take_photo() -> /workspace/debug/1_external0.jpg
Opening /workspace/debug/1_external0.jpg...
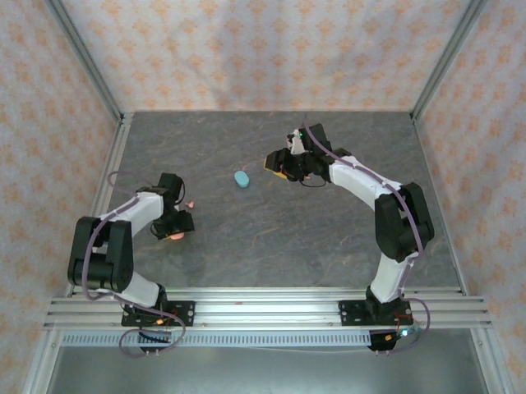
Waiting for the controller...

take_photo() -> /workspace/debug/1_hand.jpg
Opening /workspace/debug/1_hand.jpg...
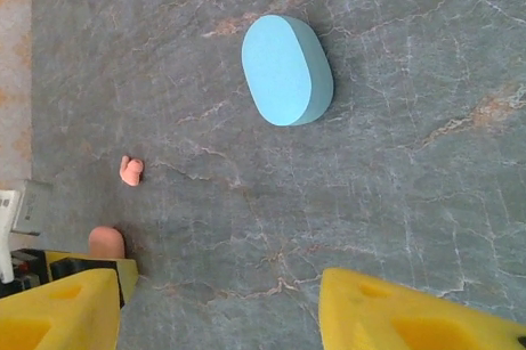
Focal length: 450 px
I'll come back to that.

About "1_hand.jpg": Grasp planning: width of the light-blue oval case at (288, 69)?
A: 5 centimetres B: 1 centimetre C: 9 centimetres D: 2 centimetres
A
